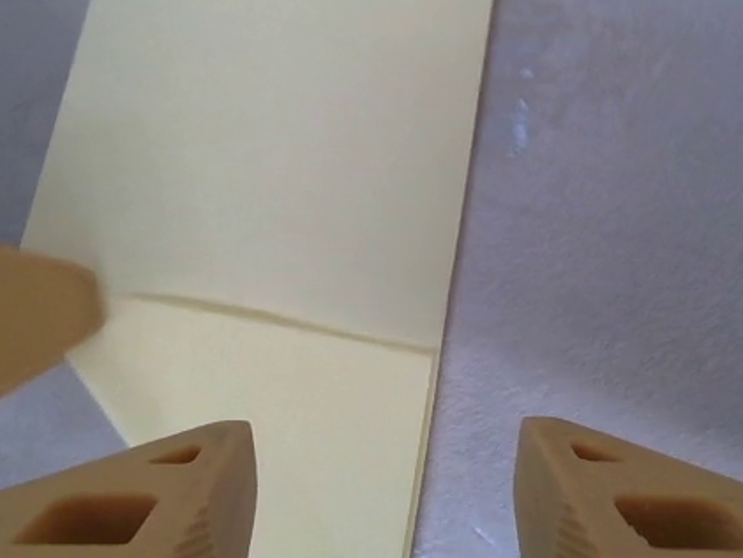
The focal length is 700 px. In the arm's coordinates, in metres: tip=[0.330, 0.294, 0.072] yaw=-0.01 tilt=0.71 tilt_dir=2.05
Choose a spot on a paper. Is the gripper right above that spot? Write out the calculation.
Paper: at (263, 135)
Where the gripper would land: (493, 398)
Offset right in the picture ≈ -0.057 m
Offset up in the picture ≈ 0.062 m
Picture right, in the arm's axes = (cos(yaw), sin(yaw)) = (cos(-0.01), sin(-0.01)) = (1.000, -0.010)
Picture up, in the arm's axes = (-sin(yaw), cos(yaw)) = (0.010, 1.000)
Move = offset right × picture right + offset up × picture up = -0.057 × (1.000, -0.010) + 0.062 × (0.010, 1.000) = (-0.056, 0.063) m
Goal = tip + move = (0.330, 0.294) + (-0.056, 0.063) = (0.274, 0.357) m
Distance to move = √((-0.056)² + 0.063²) = 0.084 m
Lined up (within 0.02 m)? 0.084 ≥ 0.02, so no
